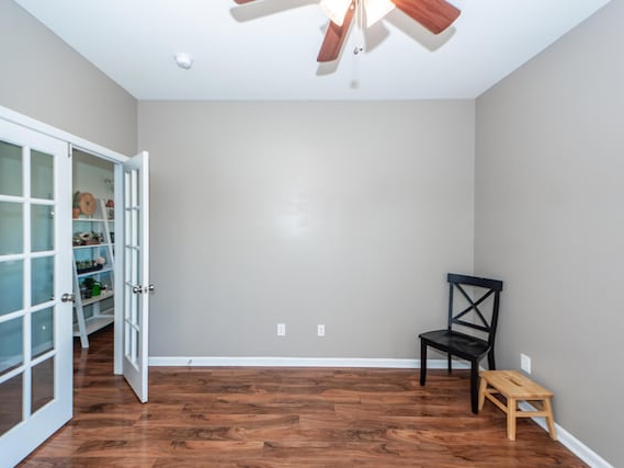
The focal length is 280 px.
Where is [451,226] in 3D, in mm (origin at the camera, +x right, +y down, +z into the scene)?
(1376, -76, 2887)

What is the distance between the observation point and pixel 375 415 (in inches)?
84.3

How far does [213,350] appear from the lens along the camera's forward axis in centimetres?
282

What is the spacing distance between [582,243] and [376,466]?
185 centimetres

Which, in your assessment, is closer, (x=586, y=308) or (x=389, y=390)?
(x=586, y=308)

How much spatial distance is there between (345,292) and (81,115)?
267cm

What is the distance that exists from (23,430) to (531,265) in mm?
3569

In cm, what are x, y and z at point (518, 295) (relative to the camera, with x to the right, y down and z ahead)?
(163, 49, 232)

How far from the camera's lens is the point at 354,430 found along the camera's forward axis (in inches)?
78.3

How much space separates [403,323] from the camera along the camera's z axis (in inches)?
114

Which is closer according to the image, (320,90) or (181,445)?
(181,445)

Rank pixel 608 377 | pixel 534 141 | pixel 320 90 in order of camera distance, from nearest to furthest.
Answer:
1. pixel 608 377
2. pixel 534 141
3. pixel 320 90

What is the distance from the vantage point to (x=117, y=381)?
2.49 m

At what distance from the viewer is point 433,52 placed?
2.09 m

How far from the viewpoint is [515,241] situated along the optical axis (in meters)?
2.36

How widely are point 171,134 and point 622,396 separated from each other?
12.5 feet

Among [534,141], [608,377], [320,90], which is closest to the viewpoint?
[608,377]

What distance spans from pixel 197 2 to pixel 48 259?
1866 millimetres

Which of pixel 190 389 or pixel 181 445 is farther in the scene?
pixel 190 389

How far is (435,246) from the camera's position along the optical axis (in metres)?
2.89

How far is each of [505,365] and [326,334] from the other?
1532 mm

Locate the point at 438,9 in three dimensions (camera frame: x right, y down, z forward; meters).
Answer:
(0.53, -0.95, 1.23)

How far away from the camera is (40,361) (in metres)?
1.74
